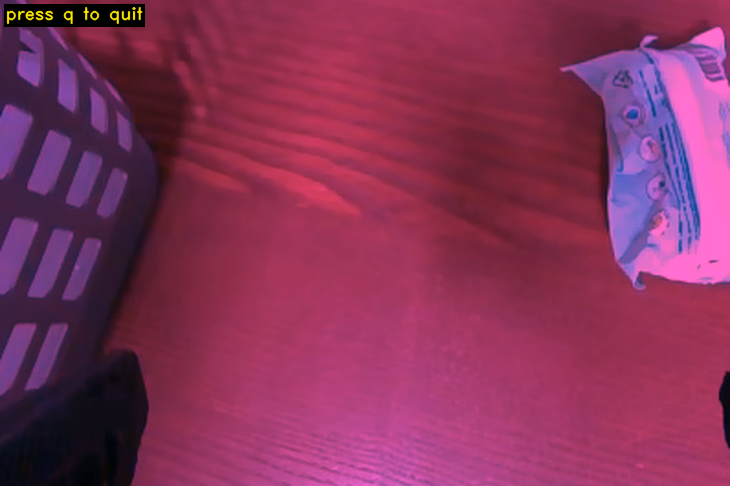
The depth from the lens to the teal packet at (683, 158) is 10.1 inches.
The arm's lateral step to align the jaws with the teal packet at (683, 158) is 4.3 inches right.
